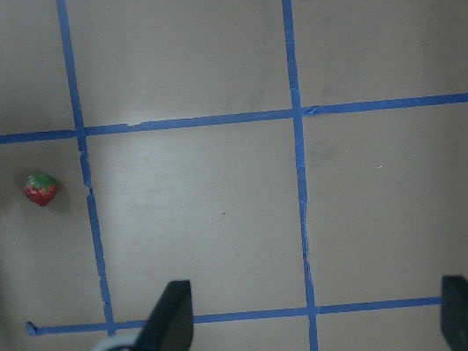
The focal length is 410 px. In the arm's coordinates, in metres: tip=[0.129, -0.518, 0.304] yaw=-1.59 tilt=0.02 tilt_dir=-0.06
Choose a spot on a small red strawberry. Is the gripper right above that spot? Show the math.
Small red strawberry: pixel (41, 187)
Where the gripper would land: (296, 168)
Offset right in the picture: about -0.277 m
Offset up in the picture: about -0.010 m
Picture right, in the arm's axes = (cos(yaw), sin(yaw)) = (cos(-1.59), sin(-1.59)) = (-0.019, -1.000)
Picture up, in the arm's axes = (-sin(yaw), cos(yaw)) = (1.000, -0.019)
Move = offset right * picture right + offset up * picture up = -0.277 * (-0.019, -1.000) + (-0.010) * (1.000, -0.019) = (-0.005, 0.277) m
Target = tip + move = (0.129, -0.518) + (-0.005, 0.277) = (0.124, -0.241) m
Length of the move = sqrt((-0.005)^2 + 0.277^2) = 0.277 m
Lined up (within 0.02 m)? 0.277 >= 0.02, so no
